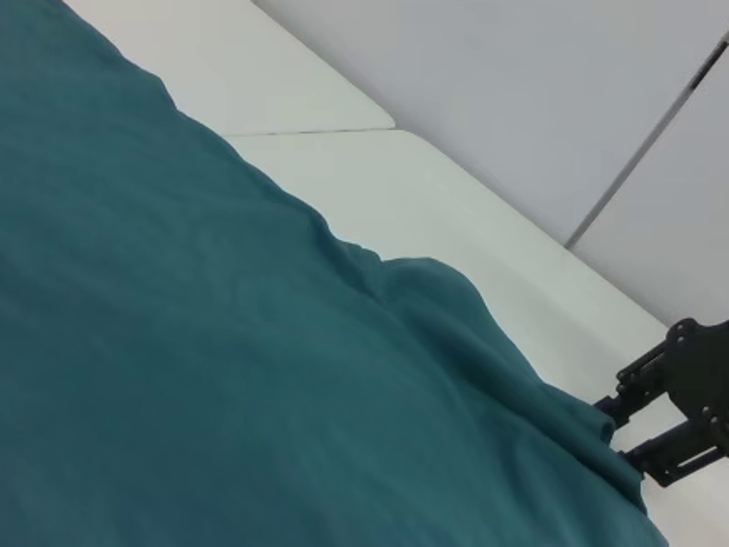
Pixel (180, 214) has a depth from the camera of 54 centimeters.
Weighing pixel (668, 72) against pixel (209, 366) for camera distance, the nearer is pixel (209, 366).
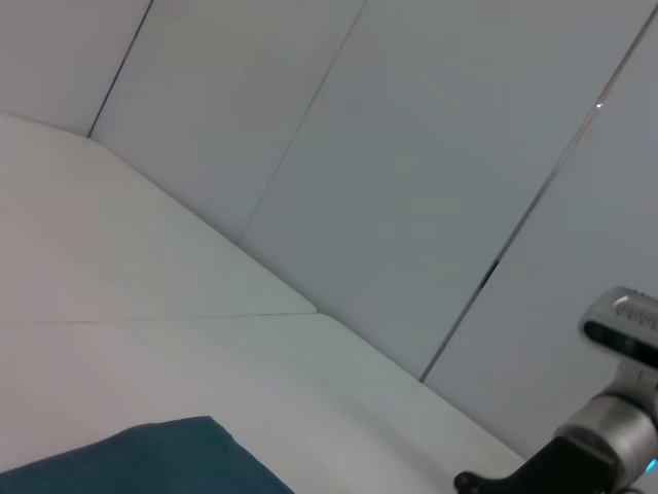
Pixel (69, 260) has a depth from the camera of 64 centimeters.
Weighing pixel (172, 333) against pixel (458, 259) for camera distance, the nearer is pixel (172, 333).
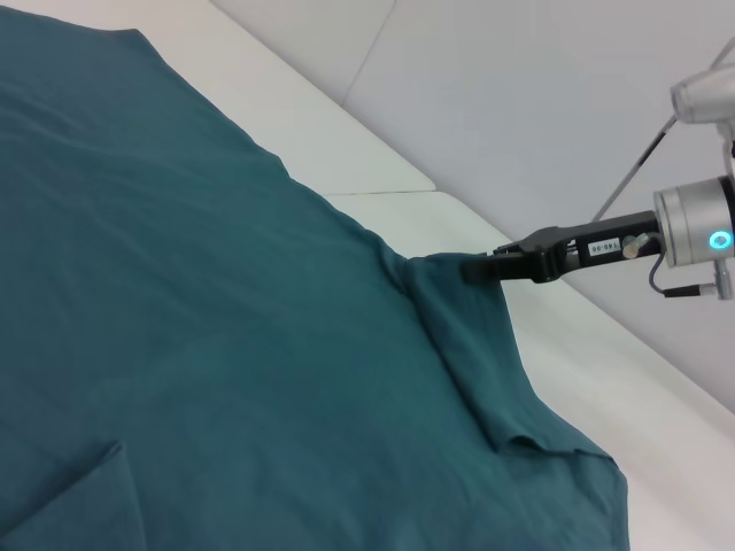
Pixel (677, 61) has a depth from the camera of 77 centimeters.
Weighing pixel (377, 346) against pixel (476, 20) for camera distance, the nearer is pixel (377, 346).
